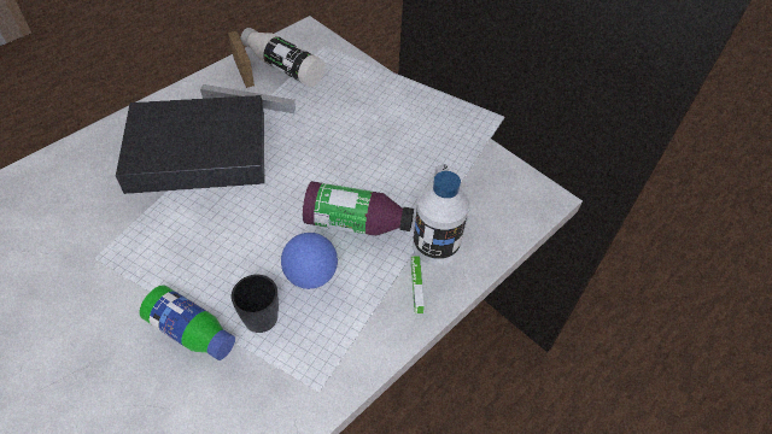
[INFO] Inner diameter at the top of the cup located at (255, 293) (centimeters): 4.5
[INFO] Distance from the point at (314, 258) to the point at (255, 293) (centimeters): 8.2
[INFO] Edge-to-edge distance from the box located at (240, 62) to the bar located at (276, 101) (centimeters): 2.8
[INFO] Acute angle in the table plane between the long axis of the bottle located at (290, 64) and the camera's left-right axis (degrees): 37
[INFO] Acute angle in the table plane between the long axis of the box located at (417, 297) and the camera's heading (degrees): 5
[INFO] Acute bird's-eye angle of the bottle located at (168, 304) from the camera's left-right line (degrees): 31
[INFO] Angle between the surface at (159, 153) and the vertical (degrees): 90
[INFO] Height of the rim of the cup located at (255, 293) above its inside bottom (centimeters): 4.9
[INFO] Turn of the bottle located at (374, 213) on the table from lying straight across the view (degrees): 11
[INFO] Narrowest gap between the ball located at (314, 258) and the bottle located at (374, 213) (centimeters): 2.9
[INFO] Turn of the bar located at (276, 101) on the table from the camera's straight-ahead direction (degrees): 81
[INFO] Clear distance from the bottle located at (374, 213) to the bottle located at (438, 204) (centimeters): 0.5
